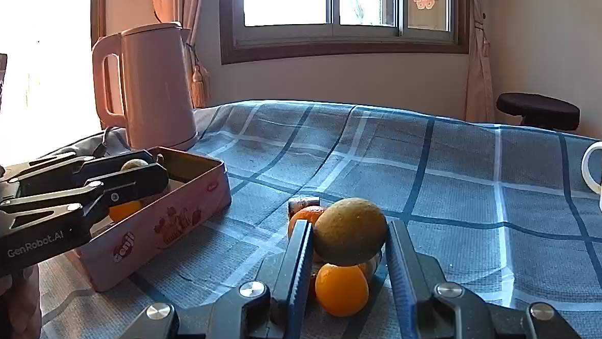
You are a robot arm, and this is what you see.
If the pink kettle and the small orange at pixel (341, 288) were both pushed rightward across the camera's view, which of the small orange at pixel (341, 288) or the pink kettle would be in the lead?
the small orange
Is the pink kettle closer to the image's left edge than to its right edge?
yes
A gripper starting at the camera moves straight at a fixed speed. Which of the pink kettle or the small orange at pixel (341, 288) takes more time to reach?
the pink kettle
